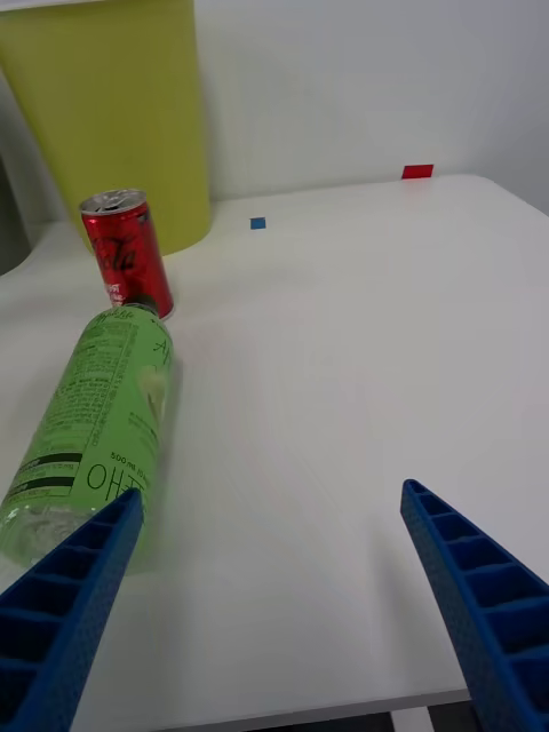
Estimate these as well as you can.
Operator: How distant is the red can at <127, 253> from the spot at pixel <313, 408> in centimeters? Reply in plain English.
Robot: The spot at pixel <313, 408> and the red can at <127, 253> are 19 centimeters apart.
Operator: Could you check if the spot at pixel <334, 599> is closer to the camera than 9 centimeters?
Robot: No
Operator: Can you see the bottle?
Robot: Yes
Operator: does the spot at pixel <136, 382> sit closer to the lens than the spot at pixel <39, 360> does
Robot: Yes
